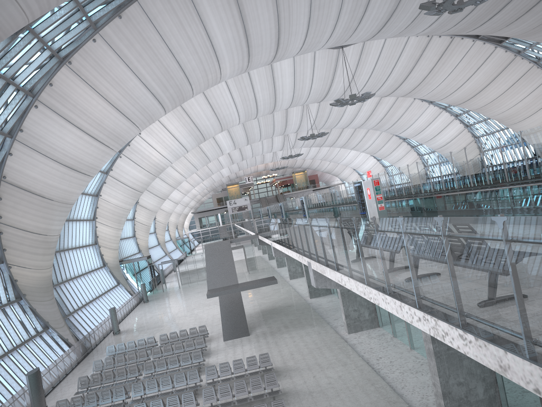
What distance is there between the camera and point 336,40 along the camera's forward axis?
105 feet

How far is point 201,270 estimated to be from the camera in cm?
5076

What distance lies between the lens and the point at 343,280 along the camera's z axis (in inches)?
347

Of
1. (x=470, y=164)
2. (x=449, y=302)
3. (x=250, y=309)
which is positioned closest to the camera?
(x=449, y=302)

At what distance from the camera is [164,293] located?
49.2 meters

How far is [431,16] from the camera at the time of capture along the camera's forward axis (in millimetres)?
30912

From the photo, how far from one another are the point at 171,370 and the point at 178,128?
26954 millimetres

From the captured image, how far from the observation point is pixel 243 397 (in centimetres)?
1686

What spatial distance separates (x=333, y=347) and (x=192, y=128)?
28924 millimetres

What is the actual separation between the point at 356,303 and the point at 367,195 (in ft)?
23.1

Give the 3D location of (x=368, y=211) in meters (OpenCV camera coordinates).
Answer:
(3.79, 0.32, 18.33)

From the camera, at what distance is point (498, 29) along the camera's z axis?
3415 centimetres

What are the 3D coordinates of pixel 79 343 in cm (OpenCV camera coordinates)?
(-1129, 821, 2763)

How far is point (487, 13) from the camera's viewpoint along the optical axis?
31.1 metres

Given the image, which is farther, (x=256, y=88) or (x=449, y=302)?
(x=256, y=88)

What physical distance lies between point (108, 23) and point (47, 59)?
323 centimetres

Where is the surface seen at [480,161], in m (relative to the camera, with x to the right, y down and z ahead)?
(6.57, -1.30, 14.72)

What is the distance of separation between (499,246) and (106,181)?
42018 mm

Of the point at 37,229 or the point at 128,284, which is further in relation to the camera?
the point at 128,284

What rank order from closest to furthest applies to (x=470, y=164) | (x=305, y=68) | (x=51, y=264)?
(x=470, y=164) → (x=51, y=264) → (x=305, y=68)

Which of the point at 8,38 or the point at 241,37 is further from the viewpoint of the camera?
the point at 241,37

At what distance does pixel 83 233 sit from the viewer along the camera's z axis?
40522 mm

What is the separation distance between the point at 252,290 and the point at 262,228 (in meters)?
15.6
